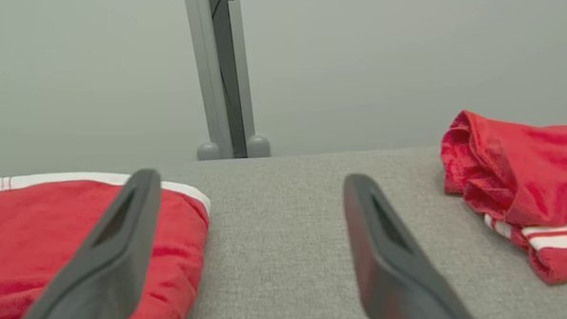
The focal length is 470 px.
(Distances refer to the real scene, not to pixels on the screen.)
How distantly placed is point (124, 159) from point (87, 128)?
8.3cm

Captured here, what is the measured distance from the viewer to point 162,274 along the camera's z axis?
0.226 metres

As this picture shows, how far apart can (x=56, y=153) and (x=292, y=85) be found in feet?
1.460

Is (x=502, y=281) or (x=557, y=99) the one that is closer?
(x=502, y=281)

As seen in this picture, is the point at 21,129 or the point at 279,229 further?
the point at 21,129

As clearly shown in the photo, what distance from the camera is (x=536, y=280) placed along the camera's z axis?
260 millimetres

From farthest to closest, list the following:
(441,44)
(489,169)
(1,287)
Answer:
(441,44)
(489,169)
(1,287)

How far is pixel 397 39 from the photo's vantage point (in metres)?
0.748

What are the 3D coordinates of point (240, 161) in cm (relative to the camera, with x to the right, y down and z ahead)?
(-4.3, 0.1, 46.0)

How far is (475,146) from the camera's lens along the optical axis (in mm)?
364

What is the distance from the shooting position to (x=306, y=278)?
0.272 meters

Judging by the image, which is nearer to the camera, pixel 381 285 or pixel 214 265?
pixel 381 285

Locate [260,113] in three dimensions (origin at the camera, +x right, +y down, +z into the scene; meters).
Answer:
(-0.040, -0.079, 0.809)

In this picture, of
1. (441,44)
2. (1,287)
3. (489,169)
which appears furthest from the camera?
(441,44)

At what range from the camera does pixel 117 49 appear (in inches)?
29.70

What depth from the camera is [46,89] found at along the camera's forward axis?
2.573 feet

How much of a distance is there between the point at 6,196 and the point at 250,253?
0.158 meters

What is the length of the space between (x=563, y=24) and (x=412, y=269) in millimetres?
797

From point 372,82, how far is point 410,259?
0.719 m

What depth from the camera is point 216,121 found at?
2.670ft

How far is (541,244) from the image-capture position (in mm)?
265

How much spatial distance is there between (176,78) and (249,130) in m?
0.151

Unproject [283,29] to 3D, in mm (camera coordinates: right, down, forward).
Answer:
(-1, -203, 746)
